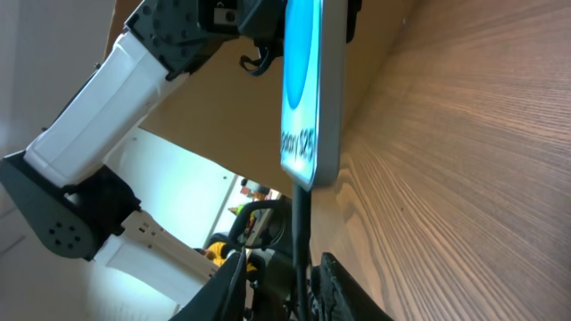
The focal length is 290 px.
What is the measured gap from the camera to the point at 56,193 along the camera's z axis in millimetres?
292

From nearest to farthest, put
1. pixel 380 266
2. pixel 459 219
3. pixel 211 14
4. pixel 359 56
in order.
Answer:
pixel 211 14 → pixel 459 219 → pixel 380 266 → pixel 359 56

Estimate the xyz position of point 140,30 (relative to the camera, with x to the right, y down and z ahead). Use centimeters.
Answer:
(-11.9, -10.8, 24.0)

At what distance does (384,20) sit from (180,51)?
0.69 metres

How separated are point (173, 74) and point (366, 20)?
2.199 feet

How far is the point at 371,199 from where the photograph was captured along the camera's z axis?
0.53 meters

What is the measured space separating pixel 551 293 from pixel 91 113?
1.342ft

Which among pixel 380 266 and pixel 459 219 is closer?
pixel 459 219

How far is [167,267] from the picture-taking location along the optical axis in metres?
0.34

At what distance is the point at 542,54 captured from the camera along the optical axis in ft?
1.01

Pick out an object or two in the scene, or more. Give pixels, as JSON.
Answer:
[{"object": "cable", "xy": [296, 224]}, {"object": "phone", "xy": [302, 89]}]

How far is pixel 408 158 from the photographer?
1.548ft

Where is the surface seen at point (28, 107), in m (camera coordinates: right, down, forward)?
(-1.891, -0.392, 2.127)

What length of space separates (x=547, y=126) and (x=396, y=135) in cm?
27.6

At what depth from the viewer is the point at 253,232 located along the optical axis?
6.886ft

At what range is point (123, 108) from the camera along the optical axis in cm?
26.9

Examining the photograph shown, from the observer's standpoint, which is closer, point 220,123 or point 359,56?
point 359,56

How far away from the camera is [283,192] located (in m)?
0.93
